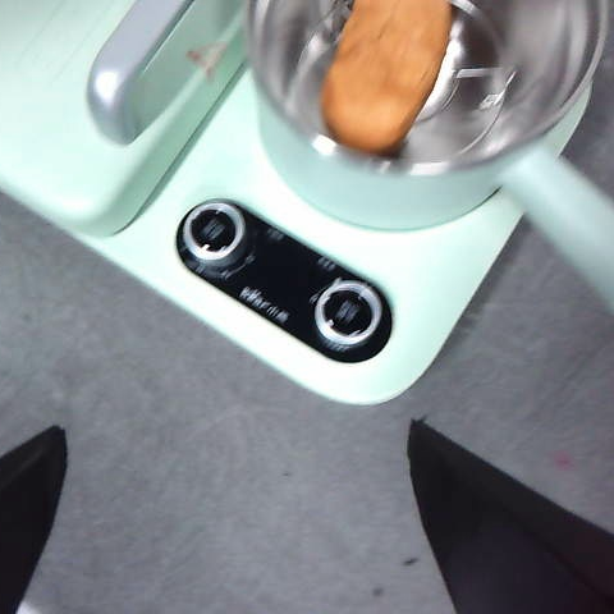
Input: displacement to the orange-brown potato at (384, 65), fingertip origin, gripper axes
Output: The orange-brown potato at (384, 65) is 3 inches right, 3 inches up and 7 inches forward.
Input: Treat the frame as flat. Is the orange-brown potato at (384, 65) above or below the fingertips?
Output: The orange-brown potato at (384, 65) appears above the fingertips in the frame.
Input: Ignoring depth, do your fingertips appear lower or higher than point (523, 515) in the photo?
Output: The fingertips are higher in the photo.
